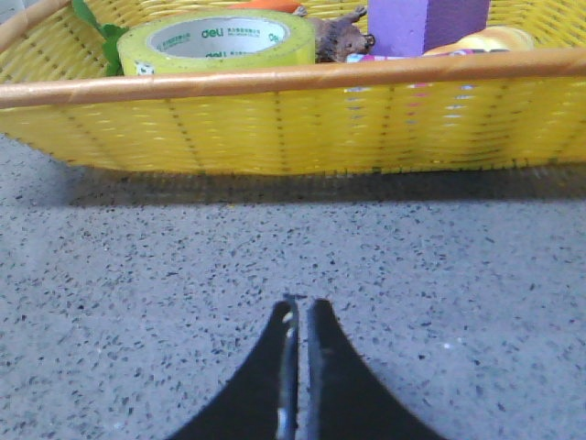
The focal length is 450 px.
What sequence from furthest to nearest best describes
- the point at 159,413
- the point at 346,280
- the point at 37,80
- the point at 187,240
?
the point at 37,80, the point at 187,240, the point at 346,280, the point at 159,413

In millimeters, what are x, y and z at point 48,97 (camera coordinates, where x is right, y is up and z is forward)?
(-98, 45, 179)

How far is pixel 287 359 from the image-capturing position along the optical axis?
0.085 m

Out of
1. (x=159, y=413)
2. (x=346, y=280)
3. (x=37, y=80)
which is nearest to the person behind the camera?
(x=159, y=413)

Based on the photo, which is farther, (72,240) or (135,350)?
(72,240)

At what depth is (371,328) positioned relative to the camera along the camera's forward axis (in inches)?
6.43

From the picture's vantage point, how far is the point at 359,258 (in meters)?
0.192

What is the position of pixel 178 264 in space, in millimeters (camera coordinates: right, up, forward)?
(-51, -23, 194)

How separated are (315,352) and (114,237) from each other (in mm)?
153

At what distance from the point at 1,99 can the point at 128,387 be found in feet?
0.411

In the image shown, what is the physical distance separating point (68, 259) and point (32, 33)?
6.41 inches

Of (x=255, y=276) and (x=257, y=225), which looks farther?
(x=257, y=225)

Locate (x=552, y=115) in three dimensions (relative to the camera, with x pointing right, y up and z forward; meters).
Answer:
(0.106, 0.039, 0.187)

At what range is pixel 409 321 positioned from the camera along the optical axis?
165mm

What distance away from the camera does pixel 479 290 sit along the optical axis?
17.5cm

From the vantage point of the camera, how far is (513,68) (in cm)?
16.1

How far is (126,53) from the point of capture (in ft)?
0.772

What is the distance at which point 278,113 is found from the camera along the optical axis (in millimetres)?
187

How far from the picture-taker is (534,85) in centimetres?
17.1

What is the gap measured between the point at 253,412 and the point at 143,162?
0.187 meters

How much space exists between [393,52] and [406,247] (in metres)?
0.193

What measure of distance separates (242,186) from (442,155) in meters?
0.102

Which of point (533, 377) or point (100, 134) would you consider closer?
point (533, 377)
